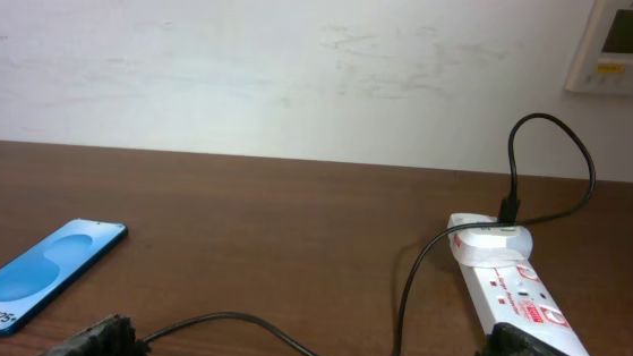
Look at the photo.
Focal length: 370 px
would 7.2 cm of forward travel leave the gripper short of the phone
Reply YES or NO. YES
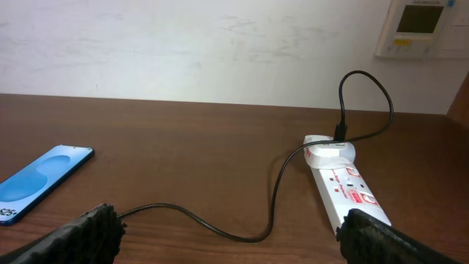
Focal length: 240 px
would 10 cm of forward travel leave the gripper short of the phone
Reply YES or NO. YES
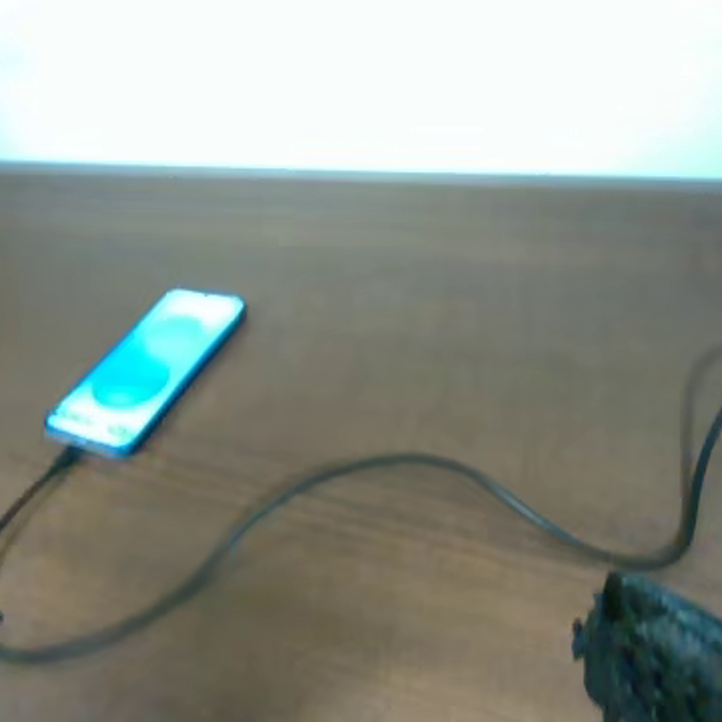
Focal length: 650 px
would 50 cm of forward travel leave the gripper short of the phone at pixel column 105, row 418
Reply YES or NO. NO
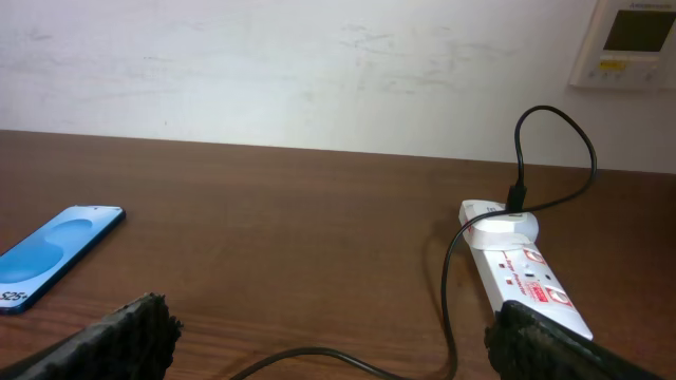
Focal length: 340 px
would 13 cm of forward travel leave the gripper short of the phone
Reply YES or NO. YES
